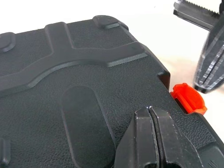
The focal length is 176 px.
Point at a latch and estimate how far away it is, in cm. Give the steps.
Position in the image: (189, 99)
Edge pixels: (175, 84), (204, 114)
Apparent span = √((204 - 175)² + (114 - 84)²) = 42 px
True span ≈ 2.9 cm
Distance from the camera = focal length · true span / apparent span = 176 · 2.9 / 42 = 12.2 cm
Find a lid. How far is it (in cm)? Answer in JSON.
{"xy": [81, 108], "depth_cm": 10.7}
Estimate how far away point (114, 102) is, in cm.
11.0
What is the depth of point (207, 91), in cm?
11.2
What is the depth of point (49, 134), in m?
0.097
